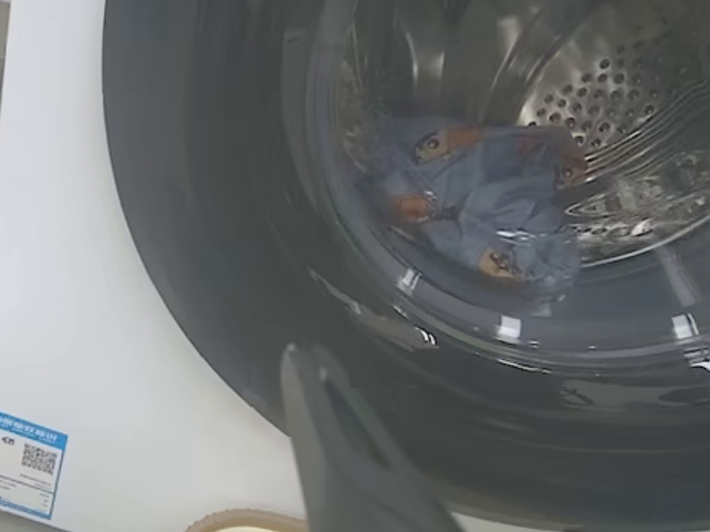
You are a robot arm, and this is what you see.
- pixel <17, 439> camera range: 19.3 in
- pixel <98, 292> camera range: 16.8 in
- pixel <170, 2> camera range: 12.0 in
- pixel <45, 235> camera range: 15.9 in
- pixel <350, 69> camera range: 15.1 in
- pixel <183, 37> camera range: 12.4 in
